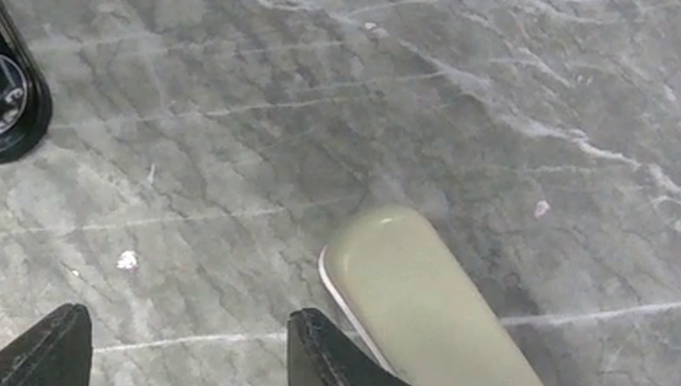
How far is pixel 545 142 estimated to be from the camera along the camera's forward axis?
253 mm

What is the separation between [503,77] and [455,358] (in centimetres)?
10.2

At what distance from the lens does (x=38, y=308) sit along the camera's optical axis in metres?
0.240

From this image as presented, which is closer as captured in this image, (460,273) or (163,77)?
(460,273)

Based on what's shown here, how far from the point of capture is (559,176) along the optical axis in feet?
0.823

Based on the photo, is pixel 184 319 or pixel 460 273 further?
pixel 184 319

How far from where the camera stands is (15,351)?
111mm

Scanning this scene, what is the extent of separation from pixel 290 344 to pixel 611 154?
154 mm

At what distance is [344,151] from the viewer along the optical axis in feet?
0.824

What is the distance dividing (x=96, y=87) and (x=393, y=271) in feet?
0.413

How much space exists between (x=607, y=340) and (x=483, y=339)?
2.63 inches

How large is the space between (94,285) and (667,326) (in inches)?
6.95

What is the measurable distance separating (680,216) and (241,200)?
13.3 centimetres

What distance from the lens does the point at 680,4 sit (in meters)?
0.261

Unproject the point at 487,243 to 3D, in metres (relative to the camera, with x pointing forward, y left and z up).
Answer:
(0.247, -0.044, -0.016)

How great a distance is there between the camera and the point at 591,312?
0.244m

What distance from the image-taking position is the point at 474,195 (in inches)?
9.82

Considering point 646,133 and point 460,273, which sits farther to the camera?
point 646,133

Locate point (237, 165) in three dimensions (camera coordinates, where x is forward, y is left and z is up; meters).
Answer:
(0.250, 0.034, 0.009)

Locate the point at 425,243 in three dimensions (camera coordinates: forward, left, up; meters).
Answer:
(0.193, -0.020, -0.013)

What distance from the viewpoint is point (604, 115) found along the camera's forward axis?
0.254 m
